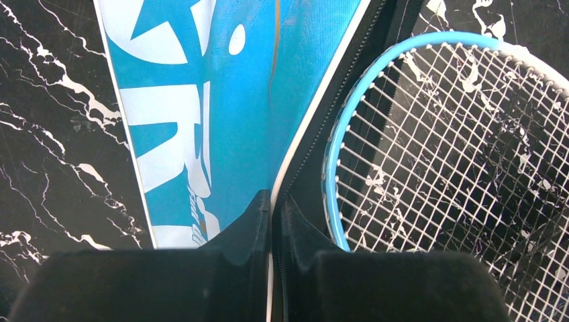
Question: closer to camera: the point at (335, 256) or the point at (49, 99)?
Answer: the point at (335, 256)

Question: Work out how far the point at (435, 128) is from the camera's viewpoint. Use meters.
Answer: roughly 0.278 meters

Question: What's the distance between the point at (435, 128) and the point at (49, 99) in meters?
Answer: roughly 0.356 meters

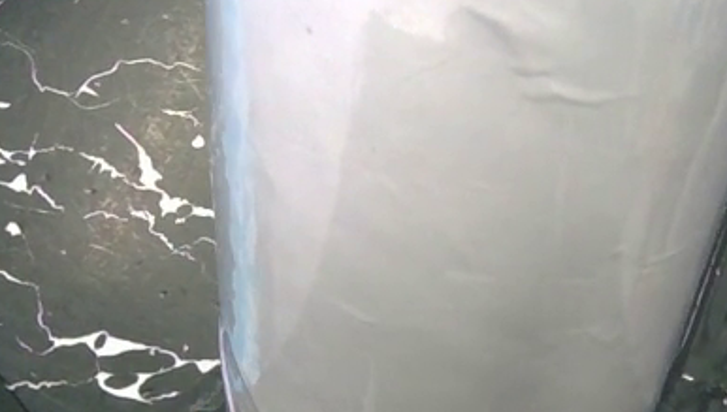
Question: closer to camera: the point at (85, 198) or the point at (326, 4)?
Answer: the point at (326, 4)

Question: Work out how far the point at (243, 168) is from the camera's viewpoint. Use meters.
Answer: roughly 0.081 meters

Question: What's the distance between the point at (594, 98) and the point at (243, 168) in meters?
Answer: roughly 0.034 meters

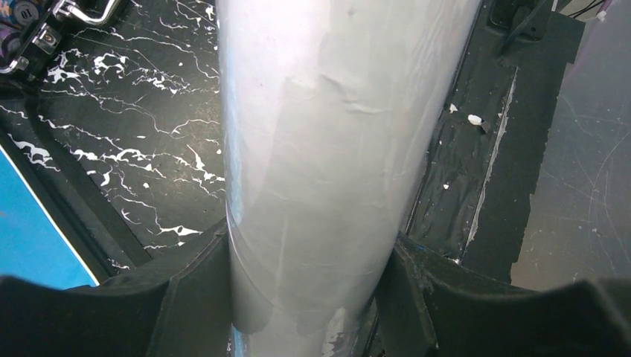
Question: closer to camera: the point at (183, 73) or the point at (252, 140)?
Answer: the point at (252, 140)

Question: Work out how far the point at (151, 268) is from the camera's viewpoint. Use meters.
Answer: roughly 0.083 meters

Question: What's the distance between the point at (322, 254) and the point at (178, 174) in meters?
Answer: roughly 0.322 meters

